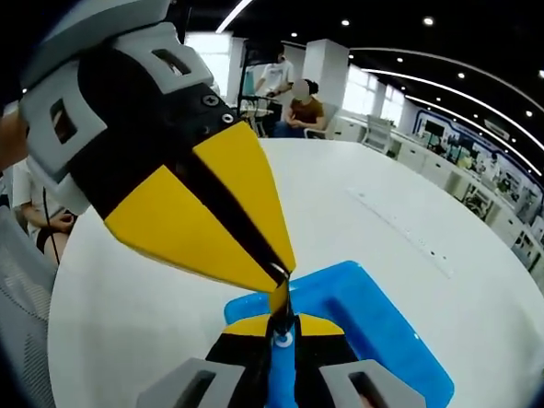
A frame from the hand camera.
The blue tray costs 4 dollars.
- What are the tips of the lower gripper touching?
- the tip of the other gripper
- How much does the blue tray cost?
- The blue tray costs 4 dollars.
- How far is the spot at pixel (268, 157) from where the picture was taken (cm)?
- 55.0 centimetres
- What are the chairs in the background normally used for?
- sitting on
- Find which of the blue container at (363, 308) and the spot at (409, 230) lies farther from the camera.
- The spot at (409, 230)
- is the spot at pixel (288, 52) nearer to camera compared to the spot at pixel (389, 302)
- No
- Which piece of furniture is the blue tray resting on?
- the white table
